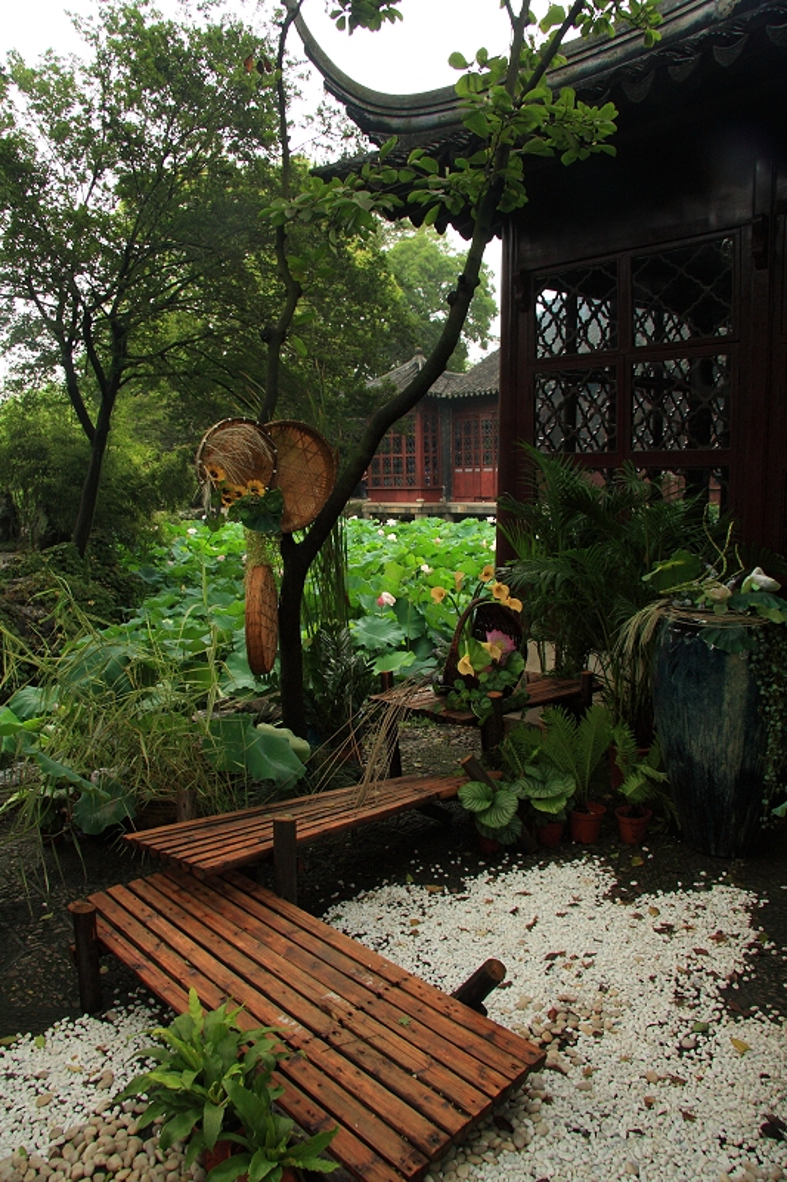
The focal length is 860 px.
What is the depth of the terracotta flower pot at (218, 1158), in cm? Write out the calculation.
Endpoints: (202, 1164), (231, 1144)
Actual size ~ 6.6 cm
Apparent size = sqrt((231 - 202)**2 + (1164 - 1144)**2) = 35 px
Depth = focal length * actual size / apparent size = 860 * 6.6 / 35 = 162.2 cm
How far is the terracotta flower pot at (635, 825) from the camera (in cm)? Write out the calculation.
Endpoints: (631, 805), (631, 845)
Actual size ~ 15.1 cm
Apparent size = 845 - 805 = 40 px
Depth = focal length * actual size / apparent size = 860 * 15.1 / 40 = 324.6 cm
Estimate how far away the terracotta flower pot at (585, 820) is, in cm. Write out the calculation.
Endpoints: (588, 801), (588, 845)
Actual size ~ 16.3 cm
Apparent size = 845 - 801 = 44 px
Depth = focal length * actual size / apparent size = 860 * 16.3 / 44 = 318.6 cm
